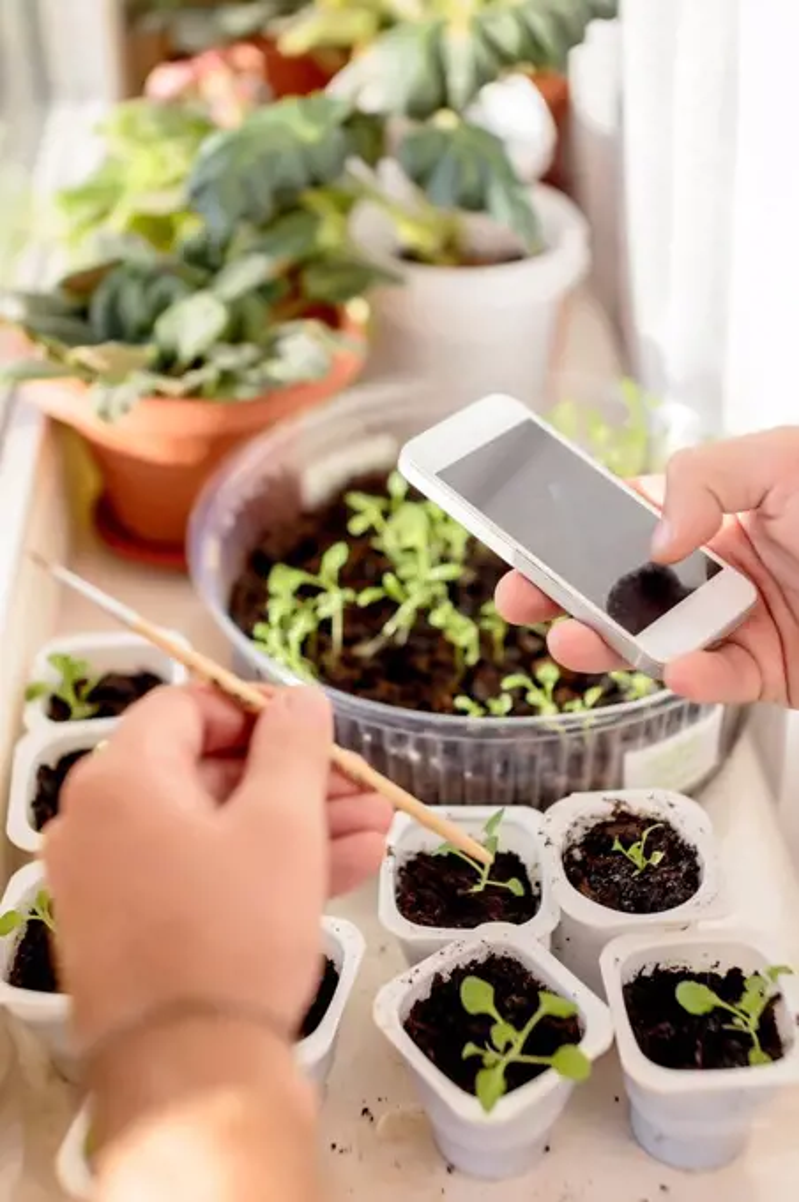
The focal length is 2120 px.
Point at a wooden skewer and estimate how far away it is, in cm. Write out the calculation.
Location: (260, 704)
Edges: (30, 555), (490, 859)
Size in pixels = sqrt((490 - 30)^2 + (859 - 555)^2) = 551 px
Physical size: about 17.8 cm
Distance = focal length * physical size / size in pixels = 2120 * 17.8 / 551 = 68.5 cm
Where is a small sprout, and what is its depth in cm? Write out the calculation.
Location: (517, 1042)
Edges: (462, 1004), (589, 1072)
Size in pixels = sqrt((589 - 462)^2 + (1072 - 1004)^2) = 144 px
Physical size: about 4.8 cm
Distance = focal length * physical size / size in pixels = 2120 * 4.8 / 144 = 70.7 cm
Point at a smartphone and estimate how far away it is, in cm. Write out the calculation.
Location: (573, 531)
Edges: (432, 428), (718, 640)
Size in pixels = sqrt((718 - 432)^2 + (640 - 428)^2) = 356 px
Physical size: about 12.9 cm
Distance = focal length * physical size / size in pixels = 2120 * 12.9 / 356 = 76.8 cm
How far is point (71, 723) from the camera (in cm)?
83.3
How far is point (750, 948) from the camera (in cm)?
74.3
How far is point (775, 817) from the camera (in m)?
0.853
